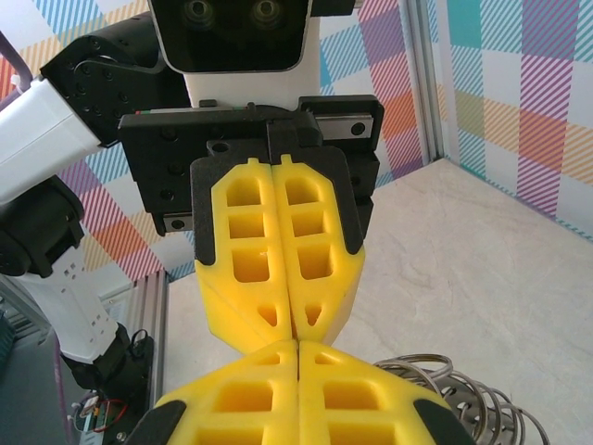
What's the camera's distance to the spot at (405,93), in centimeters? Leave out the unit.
82.2
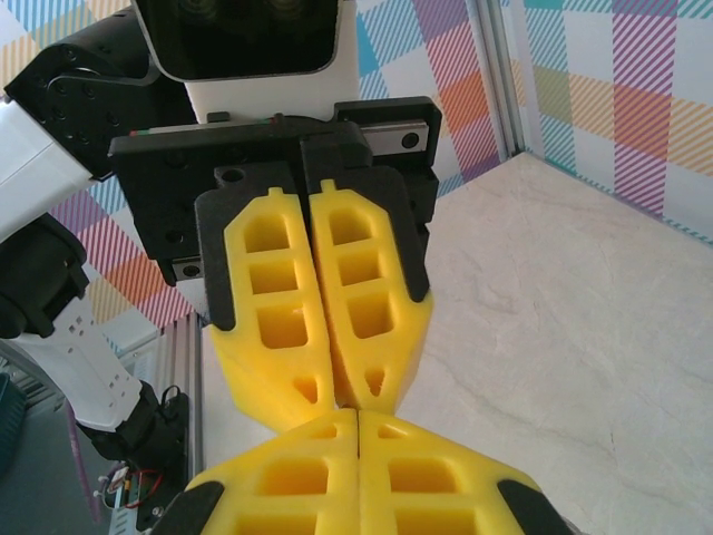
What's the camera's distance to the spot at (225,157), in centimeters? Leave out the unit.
12.1
